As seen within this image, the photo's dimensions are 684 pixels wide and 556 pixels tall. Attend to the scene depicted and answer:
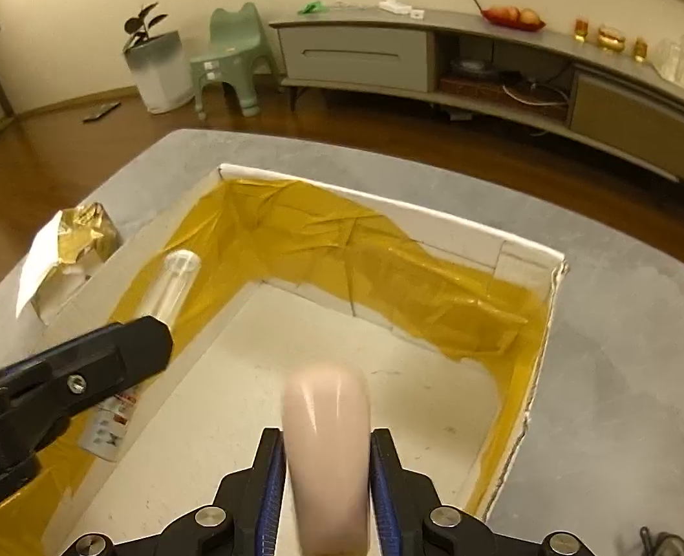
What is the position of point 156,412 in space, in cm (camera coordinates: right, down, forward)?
(-14.0, 9.8, 26.4)

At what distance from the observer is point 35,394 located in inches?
2.52

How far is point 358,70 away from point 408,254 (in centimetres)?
138.2

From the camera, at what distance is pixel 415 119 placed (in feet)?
5.054

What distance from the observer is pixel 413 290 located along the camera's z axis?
247 mm

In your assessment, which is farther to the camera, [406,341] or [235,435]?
[406,341]

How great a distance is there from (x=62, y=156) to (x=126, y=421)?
2.618 meters

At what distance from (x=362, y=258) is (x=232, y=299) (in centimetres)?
12.4

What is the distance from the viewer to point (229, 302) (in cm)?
31.4

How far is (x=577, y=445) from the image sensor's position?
0.718 ft

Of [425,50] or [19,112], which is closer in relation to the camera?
[425,50]

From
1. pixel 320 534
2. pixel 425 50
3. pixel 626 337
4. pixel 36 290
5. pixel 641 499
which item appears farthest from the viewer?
pixel 425 50

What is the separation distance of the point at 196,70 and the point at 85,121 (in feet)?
4.643

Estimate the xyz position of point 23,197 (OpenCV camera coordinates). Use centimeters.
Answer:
(-178.7, -54.3, 171.2)

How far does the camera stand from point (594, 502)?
18.9 cm

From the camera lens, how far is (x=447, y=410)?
0.247 metres

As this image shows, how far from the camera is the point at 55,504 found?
7.31 inches
